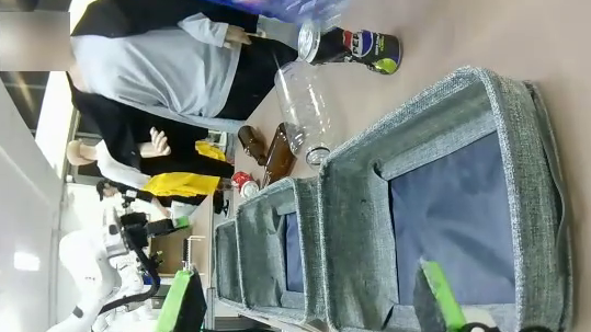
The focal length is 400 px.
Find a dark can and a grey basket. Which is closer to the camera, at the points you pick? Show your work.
Dark can: at (376, 50), depth: about 49.5 cm
Grey basket: at (476, 103), depth: about 33.9 cm
Depths: 33.9 < 49.5
Closer to the camera: grey basket
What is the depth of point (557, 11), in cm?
28.3
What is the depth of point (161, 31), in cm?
113.1
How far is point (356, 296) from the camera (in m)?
0.479
